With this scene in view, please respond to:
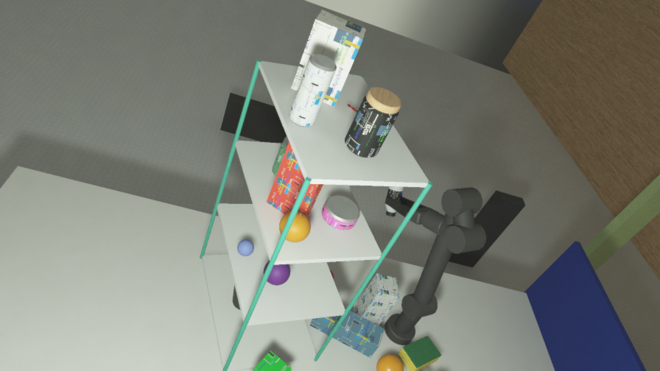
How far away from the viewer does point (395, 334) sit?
1516mm

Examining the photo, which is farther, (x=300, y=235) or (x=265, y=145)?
(x=265, y=145)

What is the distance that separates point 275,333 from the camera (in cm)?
139.9

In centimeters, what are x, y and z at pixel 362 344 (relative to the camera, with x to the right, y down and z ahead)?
(9.3, 46.3, 144.1)

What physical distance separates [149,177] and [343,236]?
1.800 m

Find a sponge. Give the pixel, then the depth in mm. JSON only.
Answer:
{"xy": [419, 354], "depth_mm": 1486}

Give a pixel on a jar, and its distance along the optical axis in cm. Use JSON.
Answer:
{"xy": [373, 122], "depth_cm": 89.6}

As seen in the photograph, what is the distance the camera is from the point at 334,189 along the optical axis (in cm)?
122.3

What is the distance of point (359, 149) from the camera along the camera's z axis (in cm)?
93.6

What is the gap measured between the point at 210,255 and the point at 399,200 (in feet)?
1.992

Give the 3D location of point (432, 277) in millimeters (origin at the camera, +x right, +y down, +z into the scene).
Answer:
(288, 261, 1396)

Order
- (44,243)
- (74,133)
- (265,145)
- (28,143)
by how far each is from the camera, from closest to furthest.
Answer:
(265,145)
(44,243)
(28,143)
(74,133)

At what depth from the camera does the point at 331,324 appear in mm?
1436

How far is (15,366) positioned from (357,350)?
0.867 m

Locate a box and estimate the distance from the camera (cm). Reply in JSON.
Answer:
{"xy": [378, 299], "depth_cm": 142.9}

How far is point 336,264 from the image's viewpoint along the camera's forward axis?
5.546 feet

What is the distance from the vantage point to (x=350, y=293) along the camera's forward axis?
161.8 centimetres

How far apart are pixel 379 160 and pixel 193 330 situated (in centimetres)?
73.7

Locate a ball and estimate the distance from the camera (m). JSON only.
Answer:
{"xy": [245, 247], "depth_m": 1.239}

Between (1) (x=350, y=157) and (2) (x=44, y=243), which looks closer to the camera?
(1) (x=350, y=157)

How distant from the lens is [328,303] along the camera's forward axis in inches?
49.24
